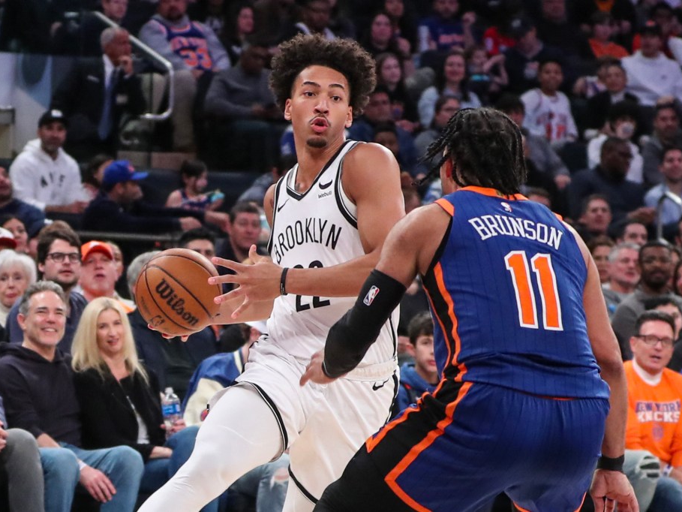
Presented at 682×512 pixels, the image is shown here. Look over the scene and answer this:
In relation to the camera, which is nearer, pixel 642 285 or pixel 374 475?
pixel 374 475

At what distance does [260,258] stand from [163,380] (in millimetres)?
7255

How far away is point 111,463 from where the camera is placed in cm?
1315

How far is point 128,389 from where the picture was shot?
46.4ft

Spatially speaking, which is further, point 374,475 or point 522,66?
point 522,66

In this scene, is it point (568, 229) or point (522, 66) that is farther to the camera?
point (522, 66)

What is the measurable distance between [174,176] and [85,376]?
8.40 metres

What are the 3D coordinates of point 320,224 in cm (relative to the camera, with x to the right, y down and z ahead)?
(-8, -12, 908)

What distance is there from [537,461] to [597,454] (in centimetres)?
32

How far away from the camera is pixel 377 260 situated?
27.9 feet

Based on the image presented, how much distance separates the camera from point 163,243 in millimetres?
18768

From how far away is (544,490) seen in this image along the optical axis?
7186 mm

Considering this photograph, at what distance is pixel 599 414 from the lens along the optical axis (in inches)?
281

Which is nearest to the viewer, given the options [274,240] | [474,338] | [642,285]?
[474,338]

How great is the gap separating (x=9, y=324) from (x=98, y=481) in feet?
7.12

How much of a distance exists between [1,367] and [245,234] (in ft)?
16.6

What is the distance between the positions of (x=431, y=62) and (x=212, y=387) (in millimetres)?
13954

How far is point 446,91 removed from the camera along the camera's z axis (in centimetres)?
2608

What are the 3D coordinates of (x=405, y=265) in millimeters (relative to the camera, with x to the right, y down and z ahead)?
(198, 29, 7129)

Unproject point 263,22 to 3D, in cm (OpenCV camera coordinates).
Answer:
(-85, -258, 2560)

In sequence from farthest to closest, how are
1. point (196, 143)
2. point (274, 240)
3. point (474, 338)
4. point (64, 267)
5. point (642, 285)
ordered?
point (196, 143) > point (642, 285) > point (64, 267) > point (274, 240) > point (474, 338)

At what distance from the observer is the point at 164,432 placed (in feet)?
47.3

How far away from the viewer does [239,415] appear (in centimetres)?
831
